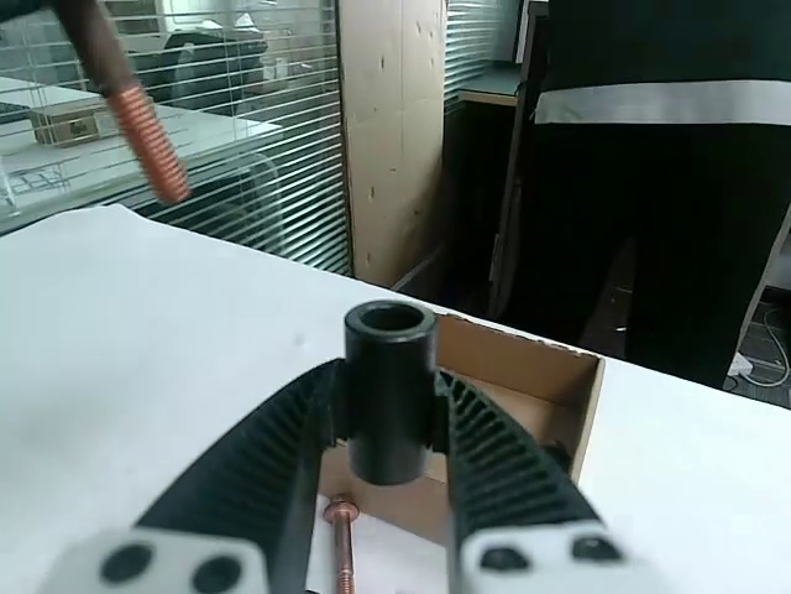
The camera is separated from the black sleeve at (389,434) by 0.133 m.
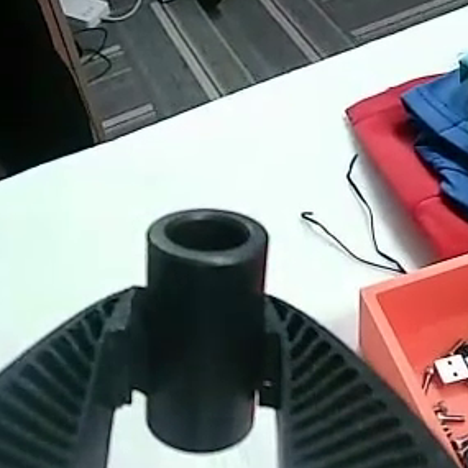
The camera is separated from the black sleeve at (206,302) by 0.120 m.
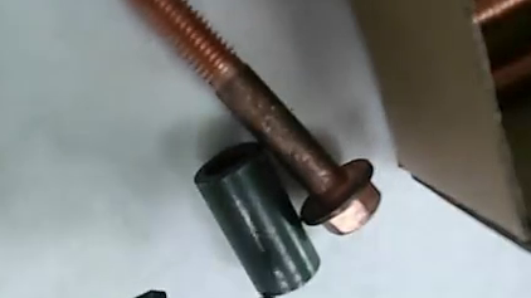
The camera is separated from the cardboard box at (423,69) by 0.110 m.
